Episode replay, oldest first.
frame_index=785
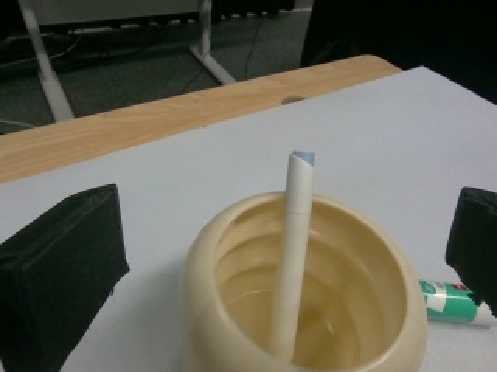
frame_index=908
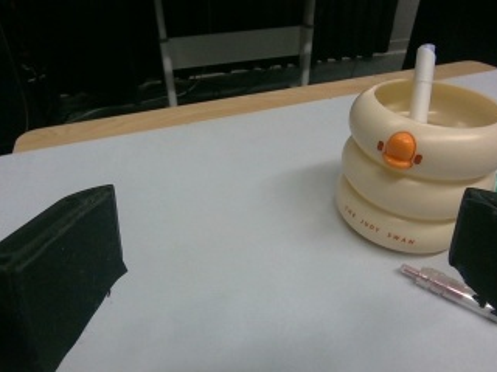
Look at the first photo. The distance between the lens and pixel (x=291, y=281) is 14.9 cm.
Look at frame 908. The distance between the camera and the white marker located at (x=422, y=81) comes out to 23.4 cm.
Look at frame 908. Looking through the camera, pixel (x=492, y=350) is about 18.6 cm away.
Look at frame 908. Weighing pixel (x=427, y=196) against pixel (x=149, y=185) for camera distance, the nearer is pixel (x=427, y=196).
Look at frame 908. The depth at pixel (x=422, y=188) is 20.3 cm.
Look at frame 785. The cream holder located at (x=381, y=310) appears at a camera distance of 15.7 cm.
